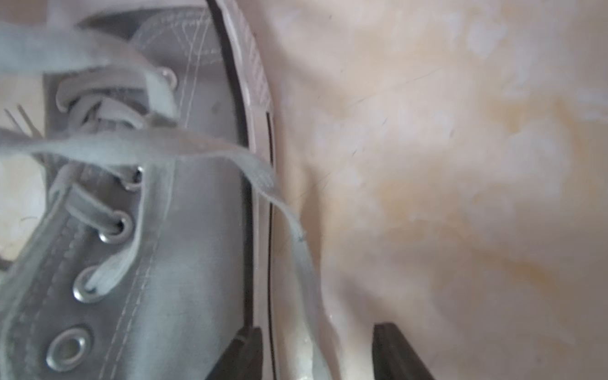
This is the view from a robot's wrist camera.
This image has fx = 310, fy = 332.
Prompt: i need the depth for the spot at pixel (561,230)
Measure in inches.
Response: 4.6 inches

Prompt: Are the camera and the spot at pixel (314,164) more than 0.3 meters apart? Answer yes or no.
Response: no

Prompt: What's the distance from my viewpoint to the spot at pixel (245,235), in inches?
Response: 4.5 inches

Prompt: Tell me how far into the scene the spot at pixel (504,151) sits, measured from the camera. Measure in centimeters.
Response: 12.1 centimeters

